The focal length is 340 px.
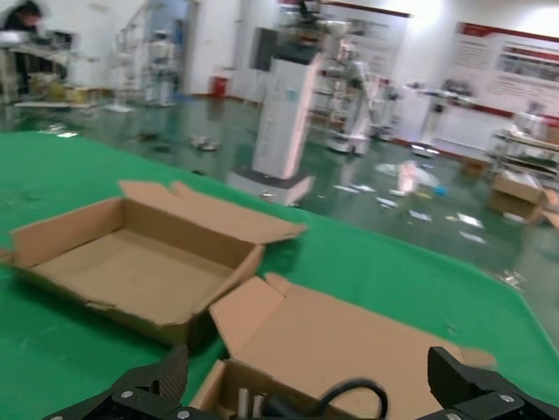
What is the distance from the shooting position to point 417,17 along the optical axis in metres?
5.728

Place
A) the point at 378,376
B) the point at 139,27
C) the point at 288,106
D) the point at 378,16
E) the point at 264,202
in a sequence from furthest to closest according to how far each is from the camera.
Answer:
the point at 378,16
the point at 139,27
the point at 288,106
the point at 264,202
the point at 378,376

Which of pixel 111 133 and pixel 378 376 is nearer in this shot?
pixel 378 376

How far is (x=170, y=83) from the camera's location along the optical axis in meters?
5.743

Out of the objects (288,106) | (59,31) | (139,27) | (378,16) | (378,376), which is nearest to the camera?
(378,376)

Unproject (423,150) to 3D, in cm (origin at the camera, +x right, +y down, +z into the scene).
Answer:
(256.2, -111.9, 616.3)

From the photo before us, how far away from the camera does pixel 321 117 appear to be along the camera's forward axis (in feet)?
19.071

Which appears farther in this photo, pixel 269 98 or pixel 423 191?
pixel 423 191

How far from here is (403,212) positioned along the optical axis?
342.6 cm

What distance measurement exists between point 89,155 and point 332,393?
0.817 meters

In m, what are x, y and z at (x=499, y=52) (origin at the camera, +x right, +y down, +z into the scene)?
(3.486, -2.544, 5.415)

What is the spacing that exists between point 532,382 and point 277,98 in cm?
234.4

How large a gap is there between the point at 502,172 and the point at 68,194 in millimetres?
4906

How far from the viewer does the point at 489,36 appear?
5.383m

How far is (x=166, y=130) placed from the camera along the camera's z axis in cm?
453.3

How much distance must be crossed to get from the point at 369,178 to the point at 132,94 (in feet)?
12.870

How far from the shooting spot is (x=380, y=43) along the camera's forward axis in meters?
6.036

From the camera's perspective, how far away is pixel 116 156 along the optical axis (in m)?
0.879

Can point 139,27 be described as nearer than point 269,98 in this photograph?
No

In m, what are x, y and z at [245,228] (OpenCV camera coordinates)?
(-0.063, 0.030, 0.608)

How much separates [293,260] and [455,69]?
20.910ft

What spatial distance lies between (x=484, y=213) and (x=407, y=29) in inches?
142.98

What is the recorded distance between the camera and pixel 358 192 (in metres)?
3.701
